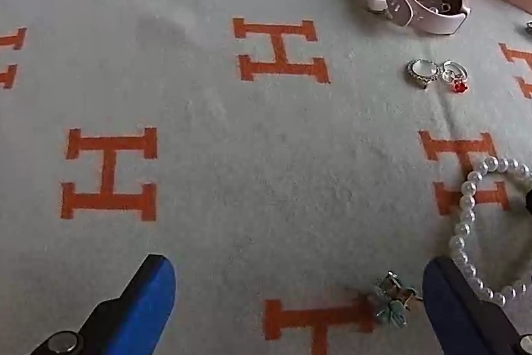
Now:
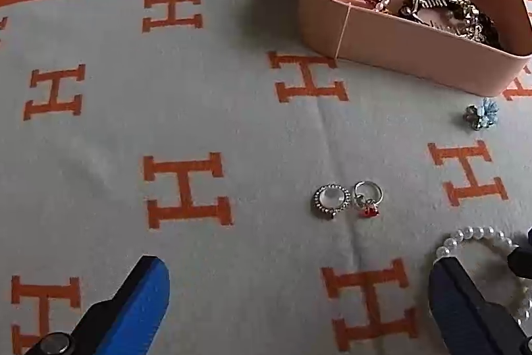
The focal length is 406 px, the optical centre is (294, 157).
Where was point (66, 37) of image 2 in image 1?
out of view
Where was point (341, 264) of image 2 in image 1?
[436, 130]
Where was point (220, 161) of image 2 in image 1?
[313, 28]
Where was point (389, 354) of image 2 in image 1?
[486, 222]
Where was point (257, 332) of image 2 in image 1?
[359, 188]
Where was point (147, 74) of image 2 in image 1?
out of view
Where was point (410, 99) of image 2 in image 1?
[479, 6]
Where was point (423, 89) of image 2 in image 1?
[489, 1]
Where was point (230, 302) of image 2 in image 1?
[330, 156]
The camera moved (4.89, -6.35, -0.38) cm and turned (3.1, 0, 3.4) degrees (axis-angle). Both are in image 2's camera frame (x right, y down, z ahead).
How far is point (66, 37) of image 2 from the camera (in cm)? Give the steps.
Same point in image 1: out of view, so can't triangulate
Estimated depth ≈ 26.3 cm
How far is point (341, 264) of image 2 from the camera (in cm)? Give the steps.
Same point in image 1: (436, 130)
Lens distortion: too large to triangulate
Estimated depth ≈ 20.6 cm
